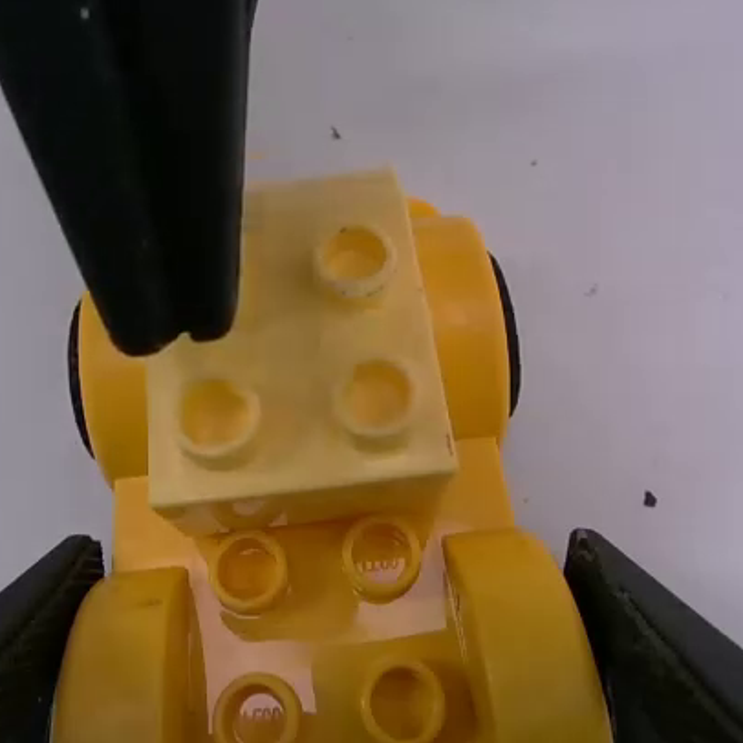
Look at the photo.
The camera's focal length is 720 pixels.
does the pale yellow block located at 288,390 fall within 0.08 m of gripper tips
Yes.
